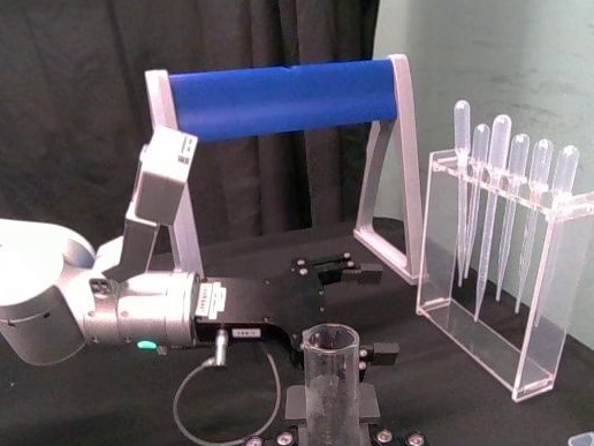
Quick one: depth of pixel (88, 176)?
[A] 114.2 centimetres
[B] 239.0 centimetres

A

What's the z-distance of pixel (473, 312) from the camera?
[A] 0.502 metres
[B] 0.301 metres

A

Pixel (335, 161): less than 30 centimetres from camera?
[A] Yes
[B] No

B

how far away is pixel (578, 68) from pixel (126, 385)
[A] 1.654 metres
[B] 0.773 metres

B

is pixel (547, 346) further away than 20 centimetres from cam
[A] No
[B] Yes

B

